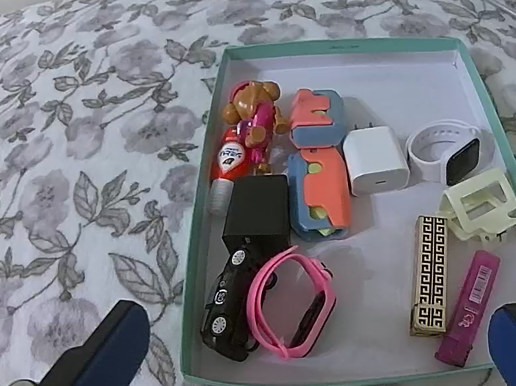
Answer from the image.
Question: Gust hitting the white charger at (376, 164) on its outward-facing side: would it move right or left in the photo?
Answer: left

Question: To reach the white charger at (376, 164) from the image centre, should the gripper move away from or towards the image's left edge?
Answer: away from

